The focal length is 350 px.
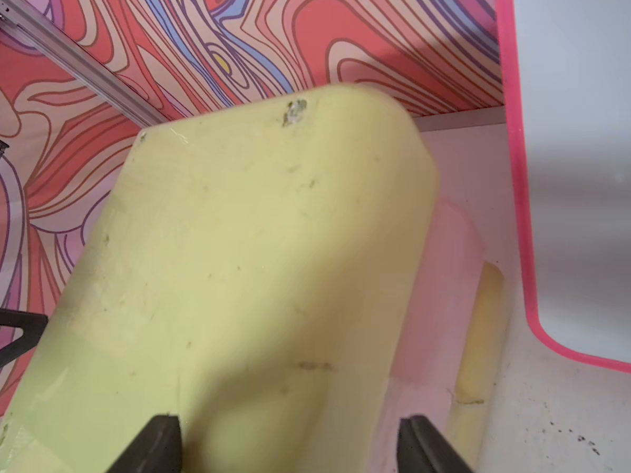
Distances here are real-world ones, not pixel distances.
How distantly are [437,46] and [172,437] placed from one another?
37.5 centimetres

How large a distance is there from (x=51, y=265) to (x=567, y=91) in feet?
2.38

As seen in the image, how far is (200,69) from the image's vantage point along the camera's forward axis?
1.675 ft

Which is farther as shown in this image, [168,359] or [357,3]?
[357,3]

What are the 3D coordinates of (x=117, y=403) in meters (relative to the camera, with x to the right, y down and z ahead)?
(-0.076, 0.059, 0.132)

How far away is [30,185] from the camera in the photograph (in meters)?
0.56

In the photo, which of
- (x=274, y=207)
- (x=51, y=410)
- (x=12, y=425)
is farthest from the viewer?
(x=12, y=425)

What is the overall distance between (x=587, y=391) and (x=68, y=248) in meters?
0.73

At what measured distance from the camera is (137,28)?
484mm

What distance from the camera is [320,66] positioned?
1.388 ft

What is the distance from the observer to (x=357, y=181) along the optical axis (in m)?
0.12

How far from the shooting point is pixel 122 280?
173 millimetres

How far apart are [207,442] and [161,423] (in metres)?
0.02

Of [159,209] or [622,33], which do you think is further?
[159,209]

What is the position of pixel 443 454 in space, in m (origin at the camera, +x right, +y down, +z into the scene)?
(0.026, 0.042, 0.074)

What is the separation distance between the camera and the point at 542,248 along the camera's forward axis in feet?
0.59

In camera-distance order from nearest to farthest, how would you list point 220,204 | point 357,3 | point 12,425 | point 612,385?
point 220,204 → point 12,425 → point 612,385 → point 357,3

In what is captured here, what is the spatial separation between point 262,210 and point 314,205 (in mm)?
22

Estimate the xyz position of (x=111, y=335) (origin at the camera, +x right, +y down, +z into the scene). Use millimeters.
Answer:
(-93, 42, 157)

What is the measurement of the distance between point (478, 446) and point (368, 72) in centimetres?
35.0

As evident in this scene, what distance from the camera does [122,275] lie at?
0.17m

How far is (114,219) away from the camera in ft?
0.68

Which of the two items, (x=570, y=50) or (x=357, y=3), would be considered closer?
(x=570, y=50)
